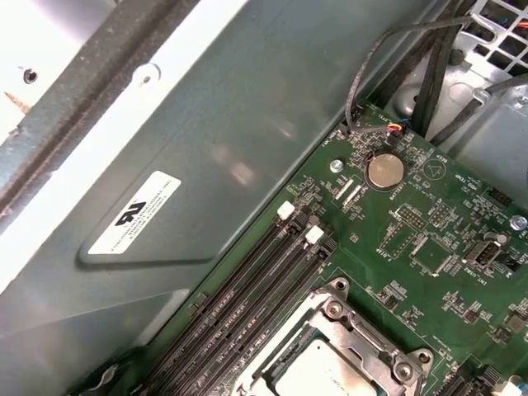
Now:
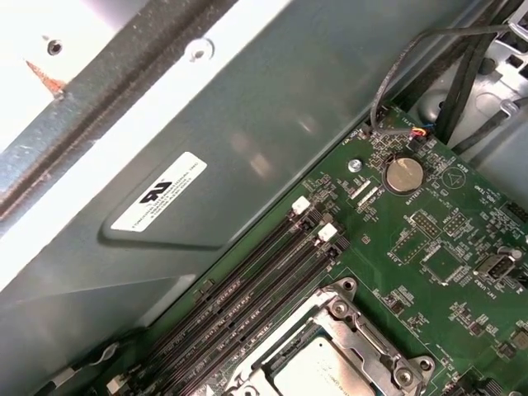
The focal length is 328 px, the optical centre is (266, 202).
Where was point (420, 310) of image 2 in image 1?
[414, 303]
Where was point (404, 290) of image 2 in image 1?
[396, 285]
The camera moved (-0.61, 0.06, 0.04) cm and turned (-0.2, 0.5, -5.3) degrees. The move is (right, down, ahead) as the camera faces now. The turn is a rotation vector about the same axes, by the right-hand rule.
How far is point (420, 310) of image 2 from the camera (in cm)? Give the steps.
In image 1: (414, 303)
Lens distortion: small
Without the rotation = (414, 303) rotated by (0.2, -0.5, 5.3) degrees = (401, 314)
Disparity in x = 401 - 420 = -19 px
Pixels from centre = 401 - 266 = 135 px
Depth = (focal length * move right - pixels from centre * move ahead) / disparity = (328 * (-0.61) - 135 * 0.04) / (-19) = (-200.08 - 5.4) / (-19) = -205.48 / (-19) = 10.8 cm
